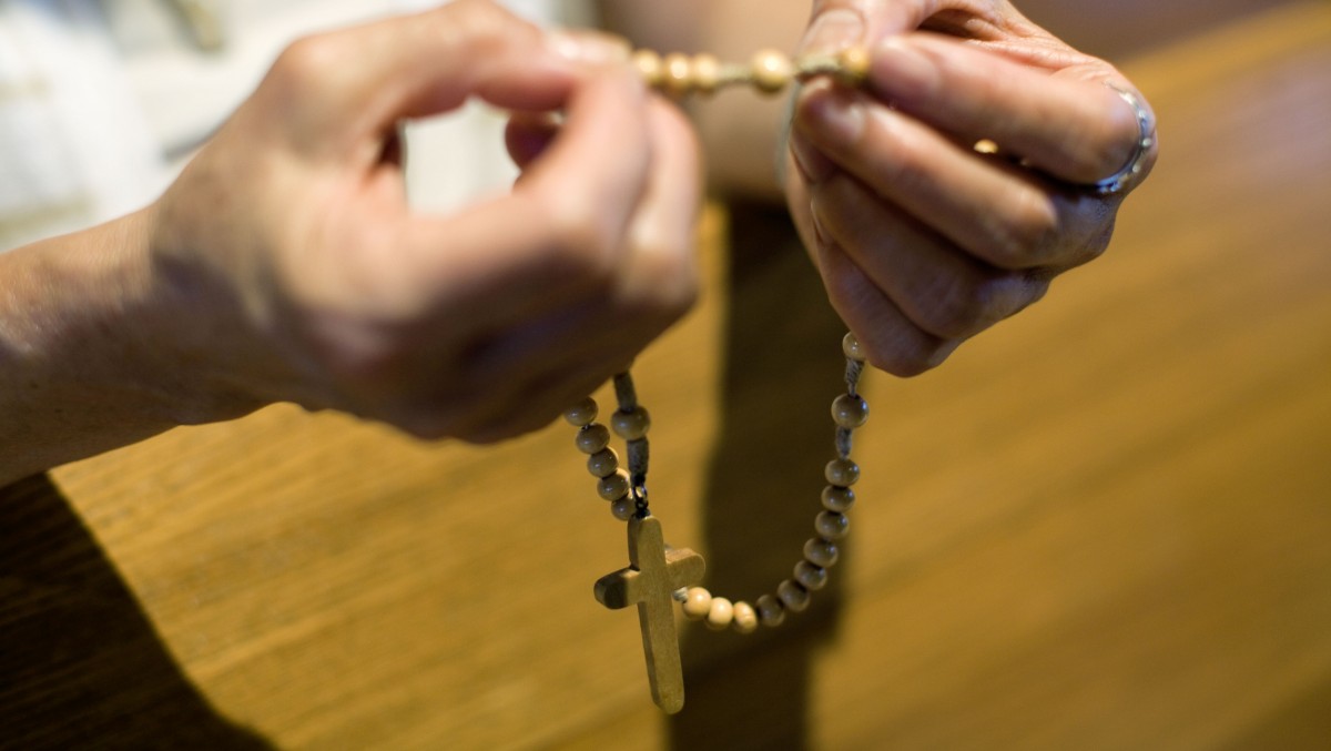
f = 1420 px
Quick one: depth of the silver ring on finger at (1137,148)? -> 26.9 cm.
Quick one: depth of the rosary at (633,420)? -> 28.4 cm.
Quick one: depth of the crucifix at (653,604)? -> 30.9 cm.
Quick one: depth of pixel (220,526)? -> 33.9 cm.
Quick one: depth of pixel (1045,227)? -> 26.6 cm.
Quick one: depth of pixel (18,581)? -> 31.4 cm.
